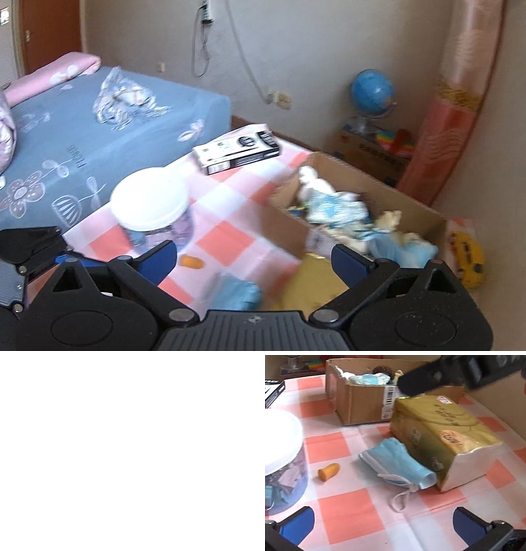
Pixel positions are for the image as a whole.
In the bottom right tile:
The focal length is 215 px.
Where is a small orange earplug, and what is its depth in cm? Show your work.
Location: (328, 471)
Edges: (317, 477), (340, 467)
Span in the image = √((340 − 317)² + (477 − 467)²) = 25 px
Actual span ≈ 2.9 cm
Depth = focal length × actual span / span in the image = 215 × 2.9 / 25 = 24.9 cm
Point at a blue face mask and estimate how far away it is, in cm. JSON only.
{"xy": [397, 462], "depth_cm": 23.0}
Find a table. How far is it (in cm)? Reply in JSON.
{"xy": [357, 518], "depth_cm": 20.6}
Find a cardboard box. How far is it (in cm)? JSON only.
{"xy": [369, 406], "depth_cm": 30.6}
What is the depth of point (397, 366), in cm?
41.6
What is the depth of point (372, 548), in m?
0.183
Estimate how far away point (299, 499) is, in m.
0.214
